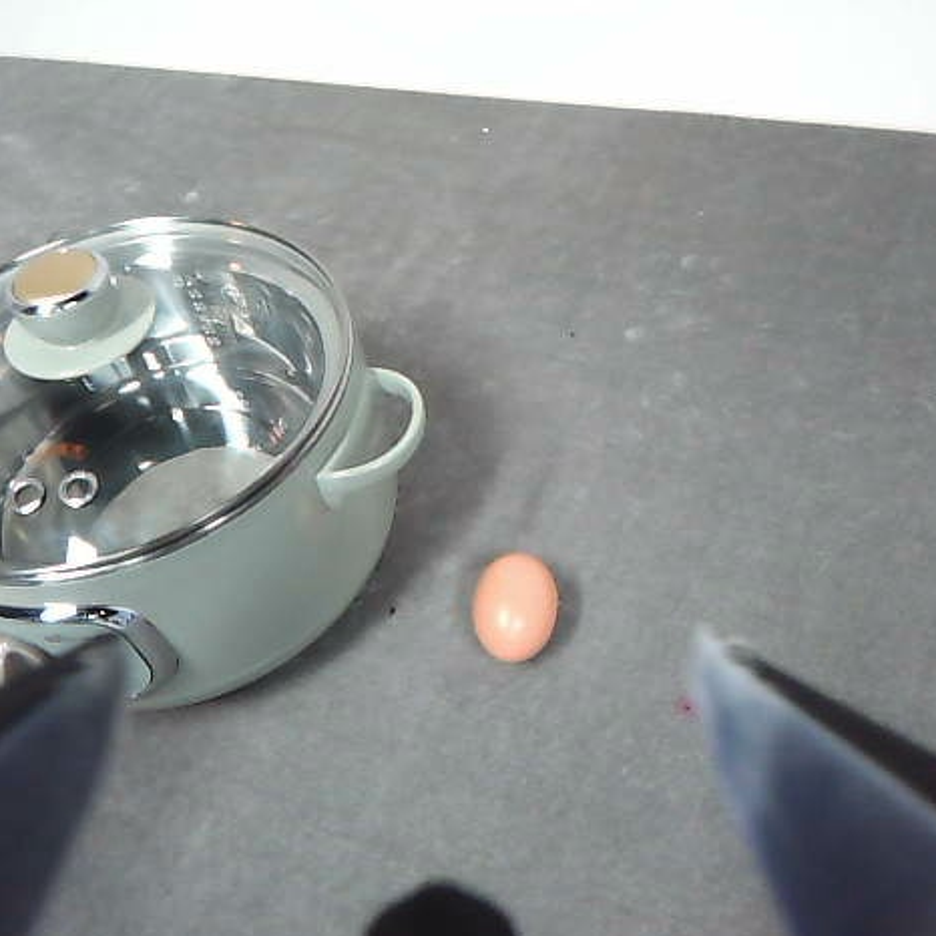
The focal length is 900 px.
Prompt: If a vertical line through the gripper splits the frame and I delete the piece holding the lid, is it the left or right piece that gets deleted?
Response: left

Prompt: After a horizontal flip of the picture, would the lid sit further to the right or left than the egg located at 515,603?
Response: right

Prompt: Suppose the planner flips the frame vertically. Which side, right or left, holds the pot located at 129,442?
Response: left

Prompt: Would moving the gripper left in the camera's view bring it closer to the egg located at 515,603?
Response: no

